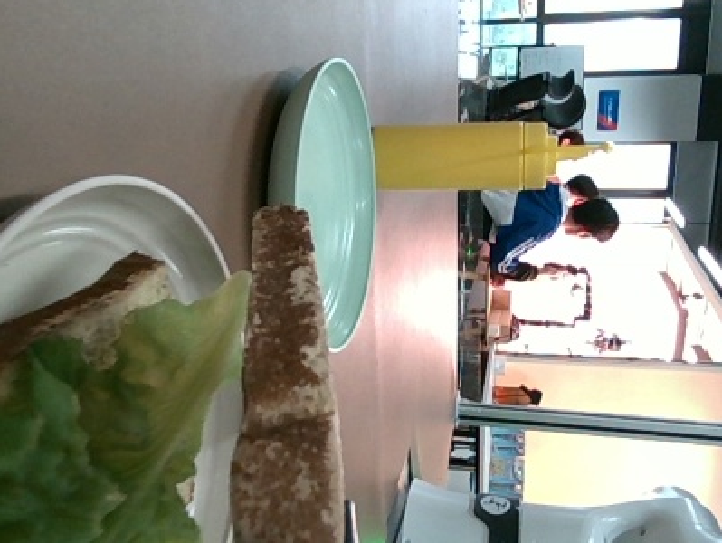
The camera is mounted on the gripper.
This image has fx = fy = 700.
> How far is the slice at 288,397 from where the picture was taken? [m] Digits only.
0.137
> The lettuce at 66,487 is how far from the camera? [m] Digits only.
0.190
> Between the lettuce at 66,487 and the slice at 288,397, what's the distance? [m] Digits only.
0.092
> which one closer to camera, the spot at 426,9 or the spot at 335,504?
spot at 335,504
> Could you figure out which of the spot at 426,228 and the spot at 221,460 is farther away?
spot at 426,228
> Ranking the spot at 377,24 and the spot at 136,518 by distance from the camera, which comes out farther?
spot at 377,24
